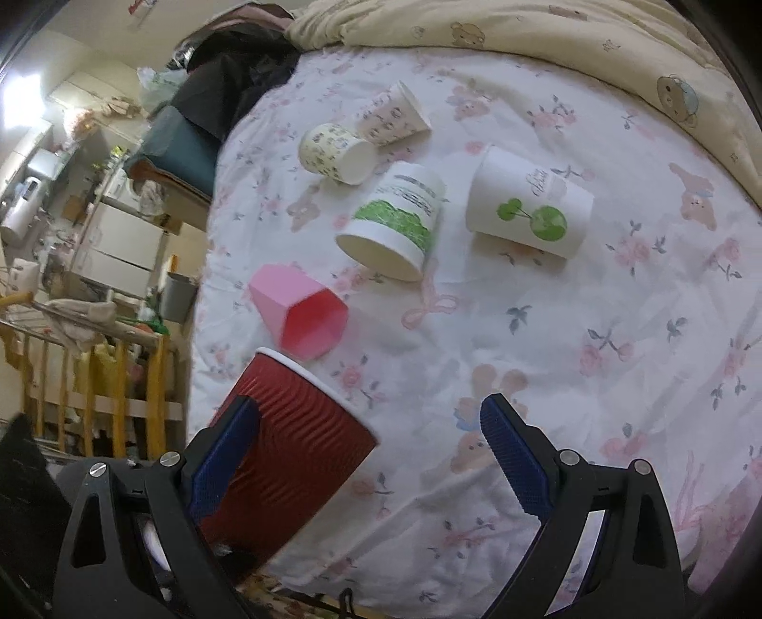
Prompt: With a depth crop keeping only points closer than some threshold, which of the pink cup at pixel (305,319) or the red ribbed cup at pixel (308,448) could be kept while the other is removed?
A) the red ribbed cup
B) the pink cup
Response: A

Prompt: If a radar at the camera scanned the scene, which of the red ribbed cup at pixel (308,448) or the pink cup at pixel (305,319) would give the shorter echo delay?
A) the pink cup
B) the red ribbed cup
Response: B

